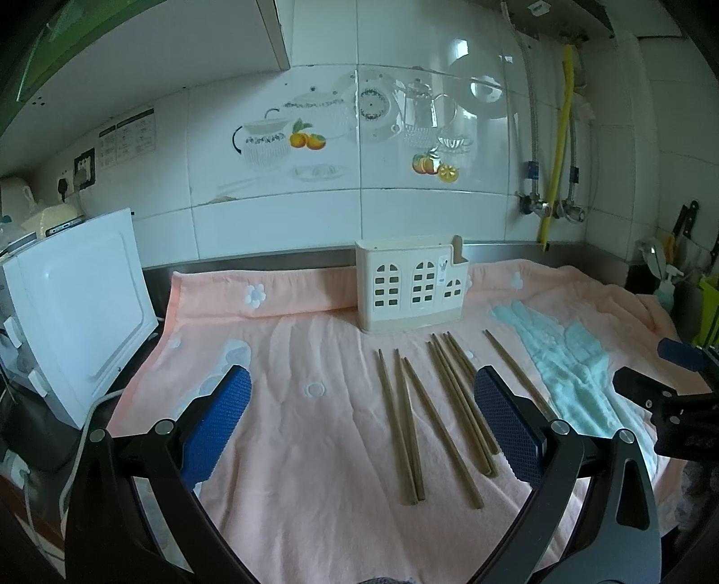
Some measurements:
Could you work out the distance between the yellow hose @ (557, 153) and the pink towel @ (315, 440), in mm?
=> It comes to 718 millimetres.
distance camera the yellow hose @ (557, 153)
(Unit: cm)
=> It's 46.1 centimetres away.
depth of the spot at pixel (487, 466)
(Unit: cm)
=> Maybe 21.6 centimetres.
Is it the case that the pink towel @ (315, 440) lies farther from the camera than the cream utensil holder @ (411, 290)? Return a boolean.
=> False
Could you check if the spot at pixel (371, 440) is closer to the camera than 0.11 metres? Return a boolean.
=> False
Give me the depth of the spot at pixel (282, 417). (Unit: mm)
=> The depth is 289 millimetres.
